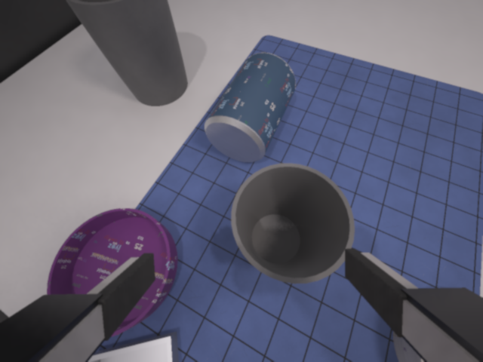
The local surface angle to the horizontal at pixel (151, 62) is 87 degrees.
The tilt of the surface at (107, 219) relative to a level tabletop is 86 degrees.
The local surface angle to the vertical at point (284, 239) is 90 degrees.
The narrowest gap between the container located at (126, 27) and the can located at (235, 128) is 8.2 cm.
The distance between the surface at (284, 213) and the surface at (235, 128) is 10.2 cm.
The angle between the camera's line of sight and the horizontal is 65 degrees.
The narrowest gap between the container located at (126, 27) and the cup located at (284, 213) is 19.7 cm.
